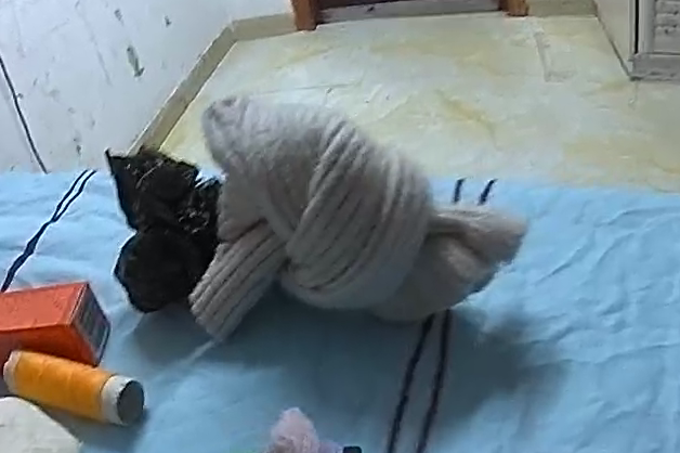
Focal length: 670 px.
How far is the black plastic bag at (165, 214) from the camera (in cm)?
25.8
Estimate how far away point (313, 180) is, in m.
0.19
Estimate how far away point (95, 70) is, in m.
1.67
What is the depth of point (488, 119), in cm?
175.5
